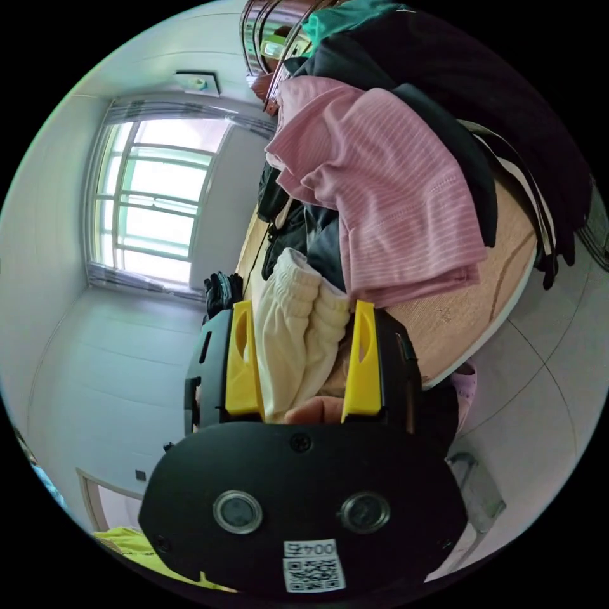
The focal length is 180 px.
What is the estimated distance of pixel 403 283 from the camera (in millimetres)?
173

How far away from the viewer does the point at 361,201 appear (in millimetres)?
180

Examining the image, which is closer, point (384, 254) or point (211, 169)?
point (384, 254)

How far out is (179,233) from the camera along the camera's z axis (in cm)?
228.3

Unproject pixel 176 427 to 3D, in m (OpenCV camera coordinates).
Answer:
(-1.575, 1.382, 1.538)

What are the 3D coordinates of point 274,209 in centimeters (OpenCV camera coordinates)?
(-11.1, -34.6, 54.6)

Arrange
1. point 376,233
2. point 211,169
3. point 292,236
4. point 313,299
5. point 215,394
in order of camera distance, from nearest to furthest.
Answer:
point 215,394 → point 376,233 → point 313,299 → point 292,236 → point 211,169

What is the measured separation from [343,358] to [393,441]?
0.237 metres

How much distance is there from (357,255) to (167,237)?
3.308 meters

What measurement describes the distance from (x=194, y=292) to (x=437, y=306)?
341.0 cm

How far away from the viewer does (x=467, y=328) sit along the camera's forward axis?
0.654 ft

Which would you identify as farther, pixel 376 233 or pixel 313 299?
pixel 313 299

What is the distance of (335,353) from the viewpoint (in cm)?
27.7

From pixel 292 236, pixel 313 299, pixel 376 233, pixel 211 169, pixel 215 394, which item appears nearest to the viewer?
pixel 215 394

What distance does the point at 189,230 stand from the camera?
2.305m

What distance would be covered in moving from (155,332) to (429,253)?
3305 millimetres

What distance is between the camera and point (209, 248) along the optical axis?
248.5 centimetres

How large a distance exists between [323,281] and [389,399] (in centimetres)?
21.9

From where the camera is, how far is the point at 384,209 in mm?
163

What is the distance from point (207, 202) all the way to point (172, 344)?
2.166 metres

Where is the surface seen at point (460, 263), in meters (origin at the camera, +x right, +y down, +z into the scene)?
(0.124, -0.039, 0.111)

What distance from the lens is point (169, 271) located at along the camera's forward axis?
261.2 centimetres

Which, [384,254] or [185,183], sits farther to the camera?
[185,183]
